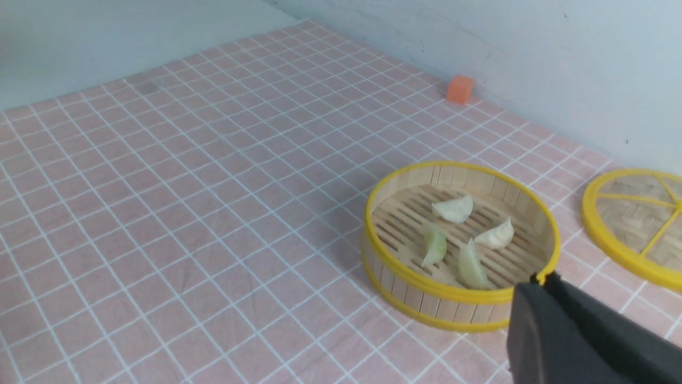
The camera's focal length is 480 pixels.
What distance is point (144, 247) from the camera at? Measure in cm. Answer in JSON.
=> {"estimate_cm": 61.1}
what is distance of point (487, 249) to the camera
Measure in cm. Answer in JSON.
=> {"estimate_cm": 57.8}
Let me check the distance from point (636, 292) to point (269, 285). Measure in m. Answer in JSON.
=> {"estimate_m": 0.433}
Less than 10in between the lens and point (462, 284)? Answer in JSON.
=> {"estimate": false}
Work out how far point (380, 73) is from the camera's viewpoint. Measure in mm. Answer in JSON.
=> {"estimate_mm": 977}
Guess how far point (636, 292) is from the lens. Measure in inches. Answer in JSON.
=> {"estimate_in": 22.5}
